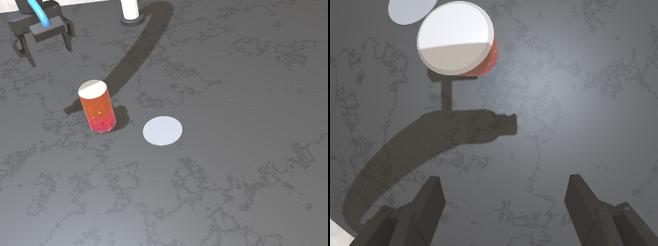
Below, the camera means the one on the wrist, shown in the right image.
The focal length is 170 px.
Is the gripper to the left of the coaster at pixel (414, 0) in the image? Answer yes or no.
no
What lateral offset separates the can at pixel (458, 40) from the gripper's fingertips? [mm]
Estimate: 36 mm to the left.
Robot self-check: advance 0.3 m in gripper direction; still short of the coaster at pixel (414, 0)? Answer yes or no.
no
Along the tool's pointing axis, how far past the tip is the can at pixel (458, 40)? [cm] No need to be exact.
I'd say 5 cm.
